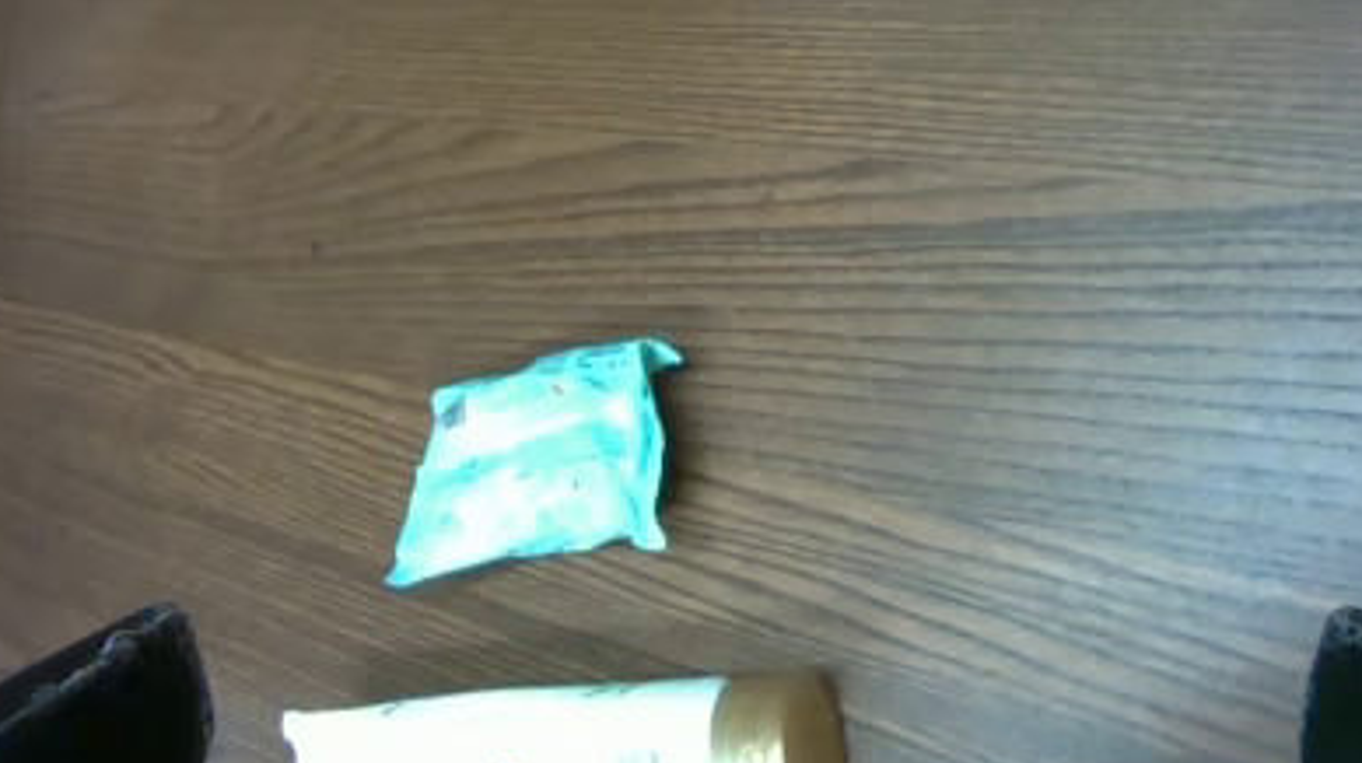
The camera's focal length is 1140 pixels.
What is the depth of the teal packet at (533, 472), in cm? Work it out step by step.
Actual size ≈ 6.9 cm
Opposite edges: (518, 372), (546, 555)
Size in the image = √((546 - 518)² + (555 - 372)²) = 185 px
Distance from the camera = focal length × actual size / size in the image = 1140 × 6.9 / 185 = 42.5 cm
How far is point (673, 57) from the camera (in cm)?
47.6
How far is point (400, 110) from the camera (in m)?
0.54
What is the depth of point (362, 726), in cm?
41.3
